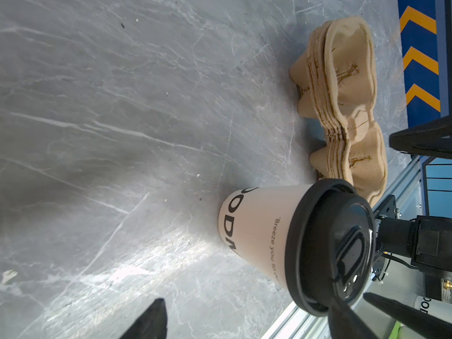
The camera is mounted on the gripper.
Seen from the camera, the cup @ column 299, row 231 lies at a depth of 13.3 cm.
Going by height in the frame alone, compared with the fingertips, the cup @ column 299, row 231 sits higher.
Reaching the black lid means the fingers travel 4.7 cm right, 0.6 cm up and 4.0 cm forward.
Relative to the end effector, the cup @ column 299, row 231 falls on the right.
